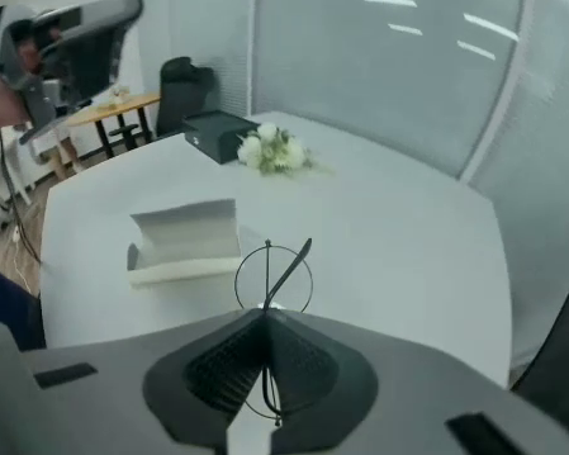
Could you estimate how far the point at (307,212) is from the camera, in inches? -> 13.5
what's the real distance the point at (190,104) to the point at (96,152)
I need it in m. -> 2.507
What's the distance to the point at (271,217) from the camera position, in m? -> 0.325
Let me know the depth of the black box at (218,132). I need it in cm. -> 40.4
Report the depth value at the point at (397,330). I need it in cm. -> 20.5
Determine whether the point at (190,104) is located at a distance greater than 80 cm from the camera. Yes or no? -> Yes
